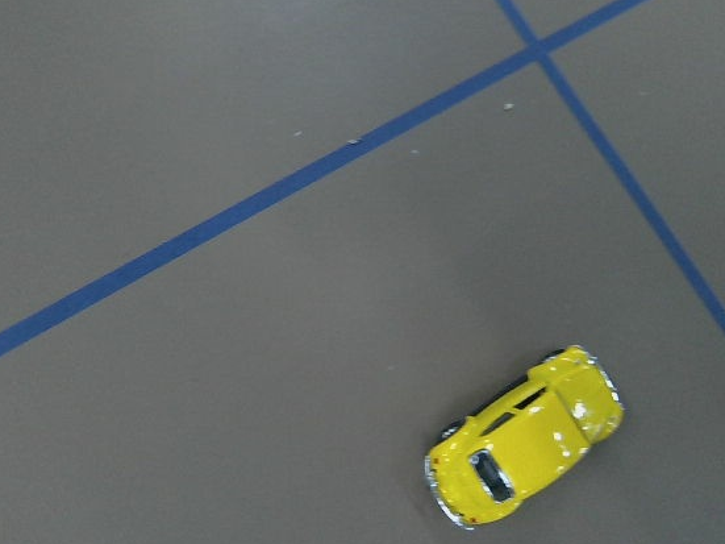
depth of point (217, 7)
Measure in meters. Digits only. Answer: 0.337
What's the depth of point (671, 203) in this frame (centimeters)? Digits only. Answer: 38.0
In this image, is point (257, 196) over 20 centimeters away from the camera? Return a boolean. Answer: True
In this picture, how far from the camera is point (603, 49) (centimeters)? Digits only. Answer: 39.3
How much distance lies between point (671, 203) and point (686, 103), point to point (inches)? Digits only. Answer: 2.8
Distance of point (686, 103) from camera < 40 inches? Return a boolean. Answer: True
